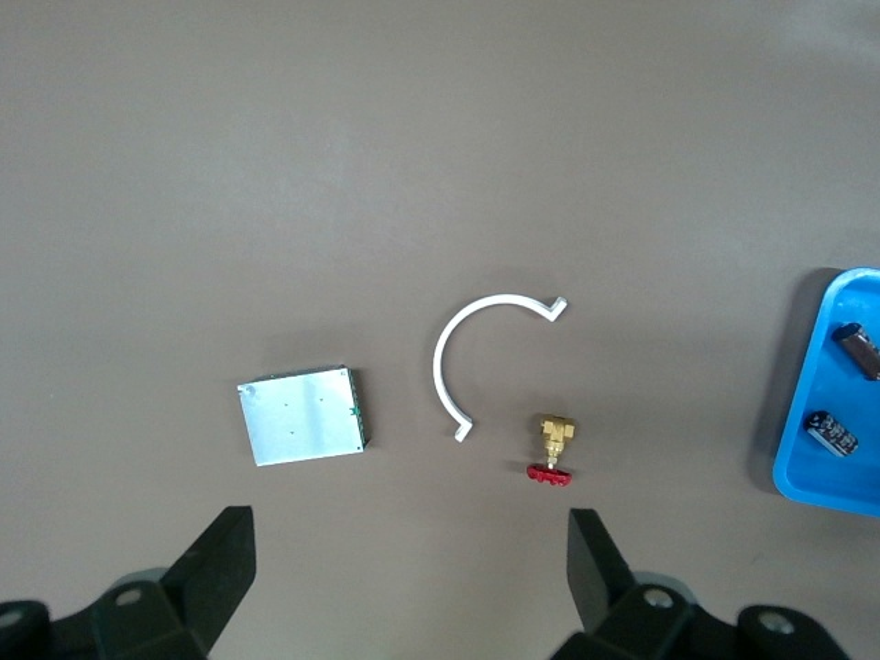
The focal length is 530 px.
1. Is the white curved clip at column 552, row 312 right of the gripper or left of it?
The white curved clip at column 552, row 312 is positioned to the gripper's right.
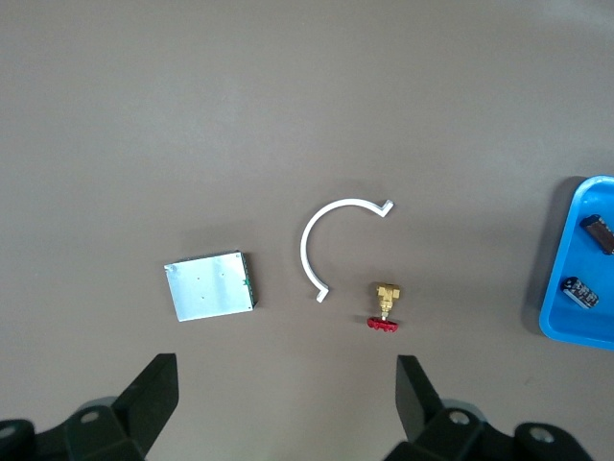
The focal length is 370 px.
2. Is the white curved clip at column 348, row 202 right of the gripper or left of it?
The white curved clip at column 348, row 202 is positioned to the gripper's right.
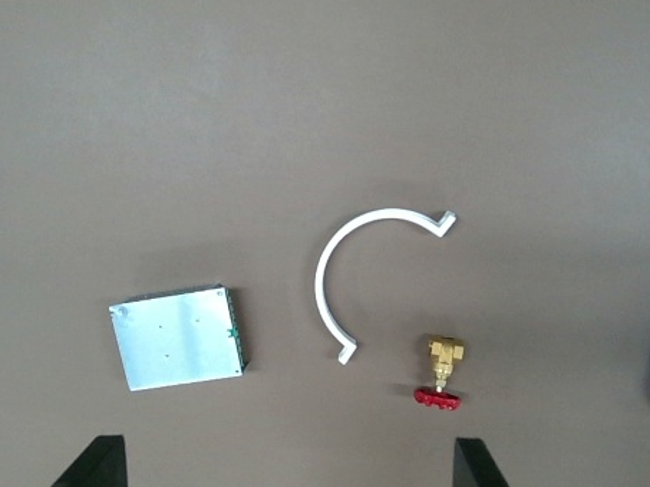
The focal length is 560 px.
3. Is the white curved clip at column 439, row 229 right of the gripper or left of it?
The white curved clip at column 439, row 229 is positioned to the gripper's right.
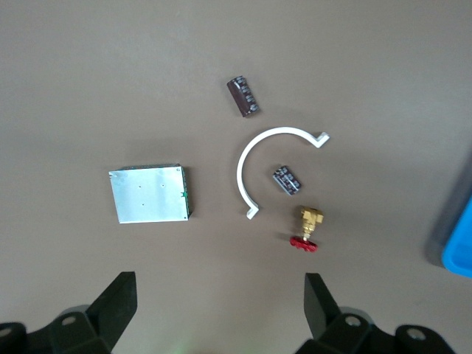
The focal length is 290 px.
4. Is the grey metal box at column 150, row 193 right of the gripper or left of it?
The grey metal box at column 150, row 193 is positioned to the gripper's left.
